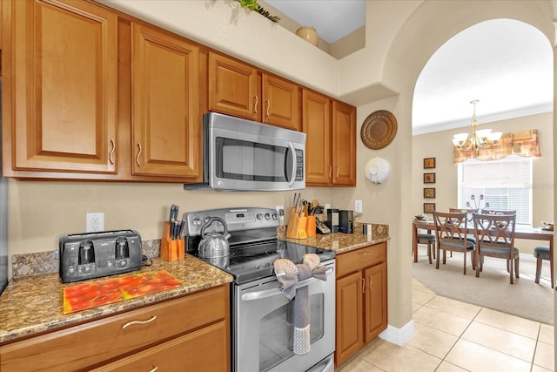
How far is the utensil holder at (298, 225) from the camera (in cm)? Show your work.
Edges: (295, 208), (295, 239)
Real size ≈ 26.3 cm
Size in the image = 239 − 208 = 31 px
Focal length ≈ 260 px
Depth = focal length × real size / size in the image = 260 × 26.3 / 31 = 220.6 cm
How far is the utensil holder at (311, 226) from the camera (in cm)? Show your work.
Edges: (311, 215), (311, 237)
Real size ≈ 19.8 cm
Size in the image = 237 − 215 = 22 px
Depth = focal length × real size / size in the image = 260 × 19.8 / 22 = 234.0 cm
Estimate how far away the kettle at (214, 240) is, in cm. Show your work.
Edges: (214, 216), (214, 258)
Real size ≈ 25.7 cm
Size in the image = 258 − 216 = 42 px
Depth = focal length × real size / size in the image = 260 × 25.7 / 42 = 159.1 cm
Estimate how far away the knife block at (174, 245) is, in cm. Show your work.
Edges: (168, 221), (167, 261)
Real size ≈ 24.1 cm
Size in the image = √((168 − 167)² + (261 − 221)²) = 40 px
Depth = focal length × real size / size in the image = 260 × 24.1 / 40 = 156.7 cm
